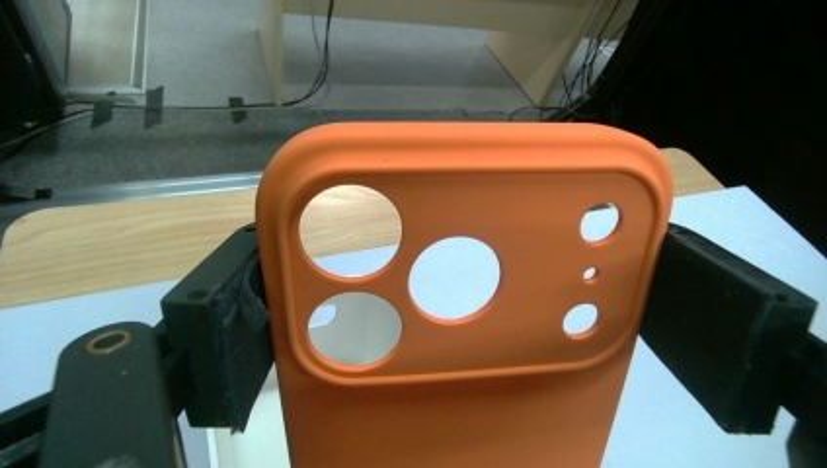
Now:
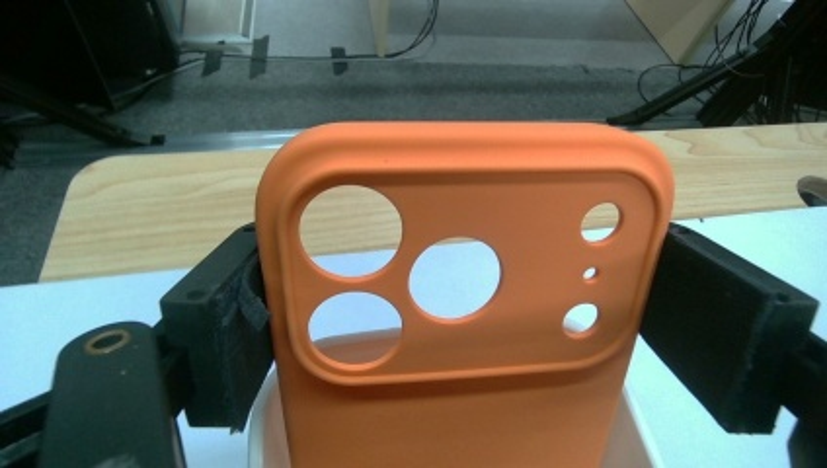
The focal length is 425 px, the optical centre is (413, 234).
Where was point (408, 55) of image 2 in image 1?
[304, 103]
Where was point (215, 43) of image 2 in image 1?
[104, 94]
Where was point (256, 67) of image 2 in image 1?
[151, 117]
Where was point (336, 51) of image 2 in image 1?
[234, 101]
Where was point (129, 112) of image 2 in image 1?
[6, 166]
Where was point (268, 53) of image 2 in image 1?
[163, 104]
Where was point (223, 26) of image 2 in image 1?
[112, 77]
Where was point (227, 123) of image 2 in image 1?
[122, 174]
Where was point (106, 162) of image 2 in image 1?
[35, 214]
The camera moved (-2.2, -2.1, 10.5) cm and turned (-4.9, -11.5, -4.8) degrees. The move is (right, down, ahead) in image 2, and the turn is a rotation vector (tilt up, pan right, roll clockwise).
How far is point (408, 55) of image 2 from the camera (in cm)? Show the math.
Same point in image 1: (304, 103)
Lens distortion: small
Without the rotation = (304, 103) rotated by (4.9, 11.5, 4.8) degrees = (402, 61)
Shift in x = 402 - 408 = -6 px, too small to triangulate
Estimated depth ≈ 148.3 cm
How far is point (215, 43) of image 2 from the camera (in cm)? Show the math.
Same point in image 1: (104, 94)
Lens distortion: small
Without the rotation = (104, 94) rotated by (4.9, 11.5, 4.8) degrees = (224, 50)
Shift in x = 224 - 215 = 9 px, too small to triangulate
Estimated depth ≈ 133.9 cm
